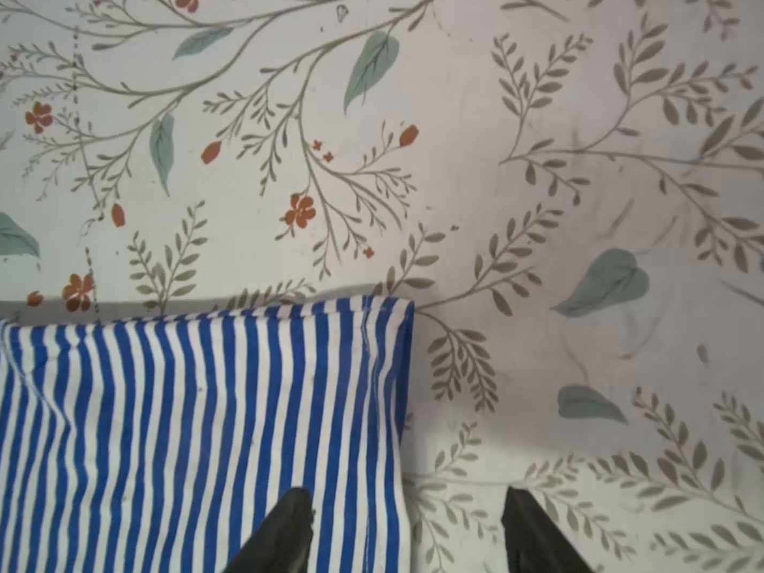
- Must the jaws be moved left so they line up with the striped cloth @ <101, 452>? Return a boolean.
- true
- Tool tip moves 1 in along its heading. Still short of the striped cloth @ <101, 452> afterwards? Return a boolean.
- true
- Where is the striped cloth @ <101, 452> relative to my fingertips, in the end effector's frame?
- left: 5.1 in, down: 1.4 in, forward: 2.0 in
